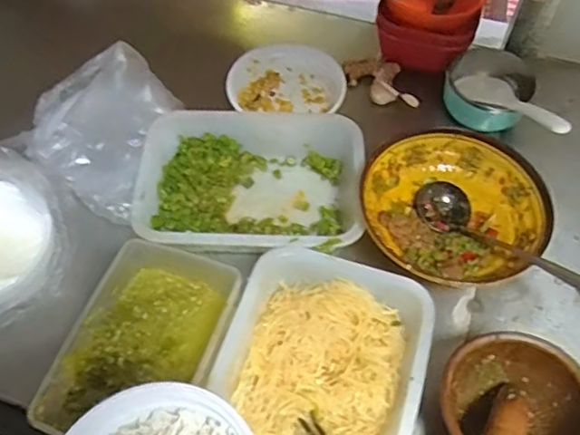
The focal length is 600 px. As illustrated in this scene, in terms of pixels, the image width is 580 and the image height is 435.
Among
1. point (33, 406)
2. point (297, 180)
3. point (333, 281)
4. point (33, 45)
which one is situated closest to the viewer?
point (33, 406)

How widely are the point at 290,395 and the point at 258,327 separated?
0.264 feet

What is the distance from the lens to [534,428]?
625 mm

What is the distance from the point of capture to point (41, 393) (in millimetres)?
596

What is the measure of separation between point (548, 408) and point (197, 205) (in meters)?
0.475

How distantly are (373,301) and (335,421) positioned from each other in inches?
5.61

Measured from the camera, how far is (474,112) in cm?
87.1

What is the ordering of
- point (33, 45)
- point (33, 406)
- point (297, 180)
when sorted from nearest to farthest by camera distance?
point (33, 406)
point (297, 180)
point (33, 45)

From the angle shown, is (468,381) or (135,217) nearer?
(468,381)

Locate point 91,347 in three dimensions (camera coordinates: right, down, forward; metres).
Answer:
(-0.221, 0.145, 0.664)

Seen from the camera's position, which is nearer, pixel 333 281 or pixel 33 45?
pixel 333 281

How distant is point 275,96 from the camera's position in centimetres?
92.2

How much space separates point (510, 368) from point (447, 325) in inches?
3.45

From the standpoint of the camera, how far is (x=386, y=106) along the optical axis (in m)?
0.914

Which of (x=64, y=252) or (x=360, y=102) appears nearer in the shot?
(x=64, y=252)

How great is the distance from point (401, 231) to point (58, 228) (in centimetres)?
41.6

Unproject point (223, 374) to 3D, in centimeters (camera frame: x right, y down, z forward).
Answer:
(-6.9, 16.4, 62.0)

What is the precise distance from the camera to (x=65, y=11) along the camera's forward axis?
1236 mm

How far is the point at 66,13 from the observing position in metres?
1.240

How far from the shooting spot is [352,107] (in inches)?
36.67

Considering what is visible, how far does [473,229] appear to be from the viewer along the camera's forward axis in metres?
0.768

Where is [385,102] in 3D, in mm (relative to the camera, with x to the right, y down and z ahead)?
(146, -175, 913)

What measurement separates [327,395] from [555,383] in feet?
0.784
